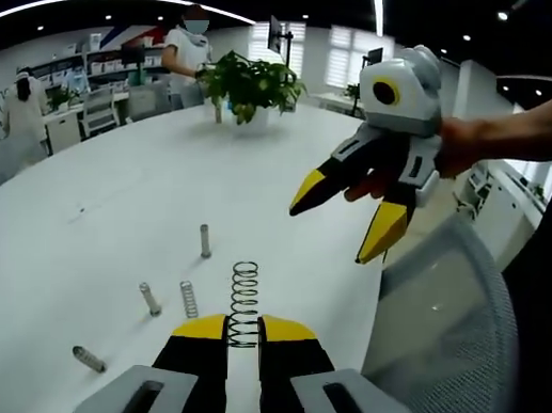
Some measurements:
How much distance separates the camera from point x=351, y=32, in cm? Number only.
408.7
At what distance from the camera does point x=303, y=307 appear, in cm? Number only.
27.8
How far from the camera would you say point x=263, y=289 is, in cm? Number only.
29.4
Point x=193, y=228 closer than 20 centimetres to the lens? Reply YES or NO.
NO.
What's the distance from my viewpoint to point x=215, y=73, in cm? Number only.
68.4
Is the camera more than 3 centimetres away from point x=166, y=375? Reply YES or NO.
YES.
